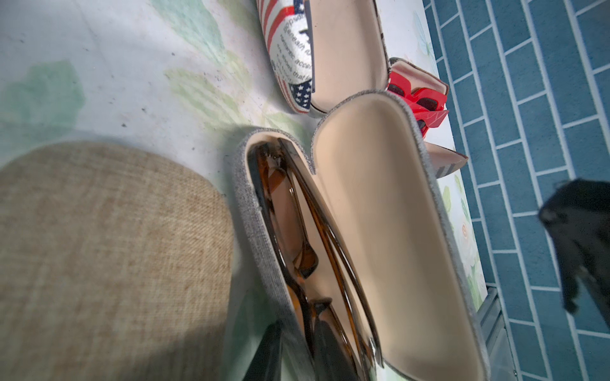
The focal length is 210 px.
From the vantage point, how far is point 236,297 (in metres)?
0.105

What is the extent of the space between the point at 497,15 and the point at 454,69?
95mm

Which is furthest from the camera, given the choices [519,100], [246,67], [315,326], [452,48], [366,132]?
[452,48]

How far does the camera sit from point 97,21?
89mm

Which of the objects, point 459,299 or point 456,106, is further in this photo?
point 456,106

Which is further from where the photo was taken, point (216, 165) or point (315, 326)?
point (216, 165)

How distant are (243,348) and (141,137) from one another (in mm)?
102

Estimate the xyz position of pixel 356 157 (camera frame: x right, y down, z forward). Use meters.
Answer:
(0.031, -0.022, 0.113)

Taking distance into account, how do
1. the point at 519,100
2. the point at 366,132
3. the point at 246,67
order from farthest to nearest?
the point at 519,100
the point at 246,67
the point at 366,132

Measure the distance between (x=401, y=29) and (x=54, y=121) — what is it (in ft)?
1.383

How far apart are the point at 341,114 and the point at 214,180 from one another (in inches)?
2.83

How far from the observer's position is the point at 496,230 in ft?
1.429

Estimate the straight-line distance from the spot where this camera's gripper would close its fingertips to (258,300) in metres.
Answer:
0.027

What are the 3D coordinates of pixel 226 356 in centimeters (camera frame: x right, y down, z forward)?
(-3.3, 6.6, 9.9)

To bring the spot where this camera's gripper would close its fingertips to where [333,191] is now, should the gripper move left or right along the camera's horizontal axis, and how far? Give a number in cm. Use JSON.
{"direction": "right", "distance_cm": 2.0}

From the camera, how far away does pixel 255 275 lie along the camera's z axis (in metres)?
0.114

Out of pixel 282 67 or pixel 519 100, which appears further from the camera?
pixel 519 100

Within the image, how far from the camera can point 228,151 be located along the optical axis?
0.116 metres

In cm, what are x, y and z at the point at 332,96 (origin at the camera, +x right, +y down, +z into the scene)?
(2.3, -6.6, 14.3)

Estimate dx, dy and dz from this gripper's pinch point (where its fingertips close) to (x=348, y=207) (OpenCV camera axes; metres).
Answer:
(0.028, -0.047, 0.026)

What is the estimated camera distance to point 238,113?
12.3 cm

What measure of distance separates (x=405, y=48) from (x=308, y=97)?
31.6cm

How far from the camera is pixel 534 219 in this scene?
39.5 centimetres

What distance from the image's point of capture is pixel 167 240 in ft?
0.238

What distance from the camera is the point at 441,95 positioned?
0.744 ft

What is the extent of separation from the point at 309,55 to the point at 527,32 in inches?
21.08

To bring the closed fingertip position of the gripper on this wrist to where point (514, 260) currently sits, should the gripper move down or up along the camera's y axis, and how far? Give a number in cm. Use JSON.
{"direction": "down", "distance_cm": 5.5}
